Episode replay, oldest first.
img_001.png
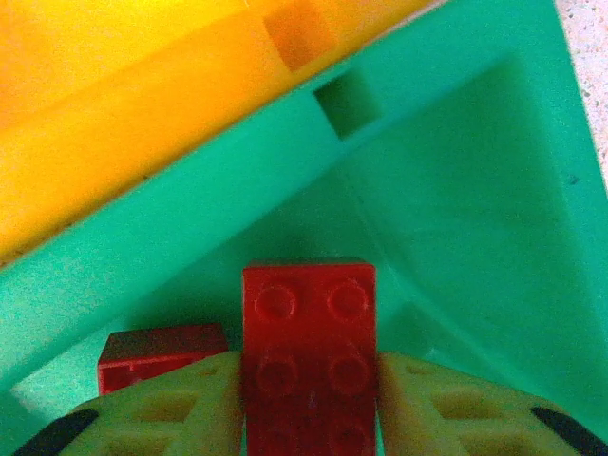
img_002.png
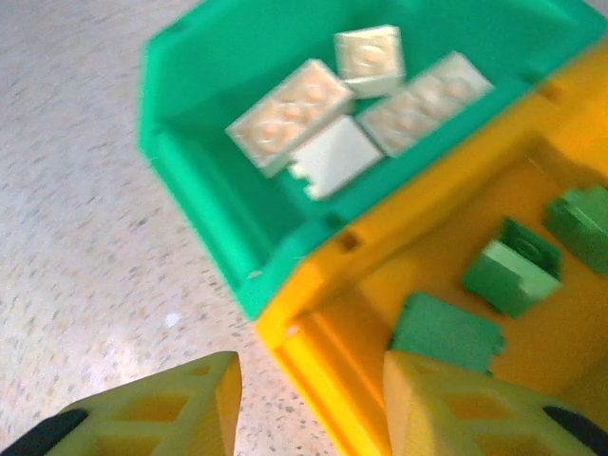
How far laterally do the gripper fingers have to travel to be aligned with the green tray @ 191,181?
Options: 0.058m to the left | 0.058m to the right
0.058m to the left
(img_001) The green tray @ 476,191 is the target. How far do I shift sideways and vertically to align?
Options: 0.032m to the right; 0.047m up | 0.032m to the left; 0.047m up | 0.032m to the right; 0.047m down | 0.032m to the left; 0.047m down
0.032m to the right; 0.047m up
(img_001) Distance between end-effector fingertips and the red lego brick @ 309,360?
0.011m
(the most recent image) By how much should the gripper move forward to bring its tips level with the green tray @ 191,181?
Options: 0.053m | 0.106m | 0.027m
0.106m
